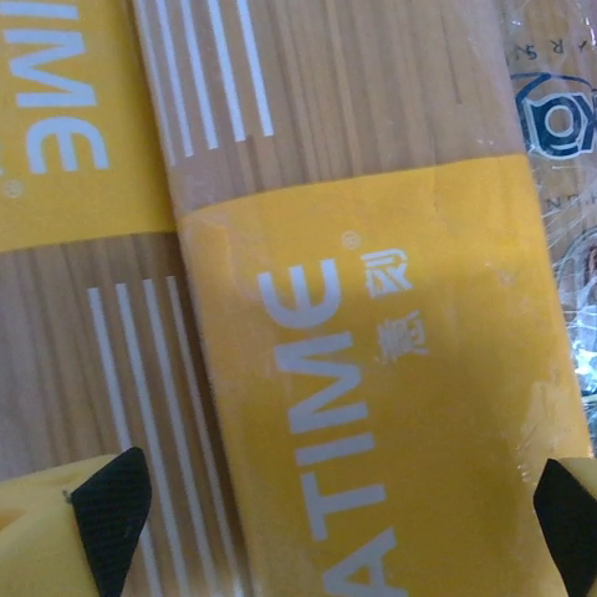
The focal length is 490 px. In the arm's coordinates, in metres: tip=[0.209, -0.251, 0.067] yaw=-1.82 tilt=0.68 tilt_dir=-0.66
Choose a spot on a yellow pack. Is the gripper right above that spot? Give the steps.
Yellow pack: pixel (401, 373)
Where the gripper would land: (343, 450)
Error right in the picture ≈ 0.012 m
Error up in the picture ≈ 0.015 m
Picture right, in the arm's axes = (cos(yaw), sin(yaw)) = (cos(-1.82), sin(-1.82)) = (-0.247, -0.969)
Picture up, in the arm's axes = (-sin(yaw), cos(yaw)) = (0.969, -0.247)
Move = error right × picture right + error up × picture up = 0.012 × (-0.247, -0.969) + 0.015 × (0.969, -0.247) = (0.012, -0.015) m
Target = tip + move = (0.209, -0.251) + (0.012, -0.015) = (0.221, -0.266) m
Distance to move = √(0.012² + (-0.015)²) = 0.019 m
Lined up (within 0.02 m)? 0.019 < 0.02, so yes
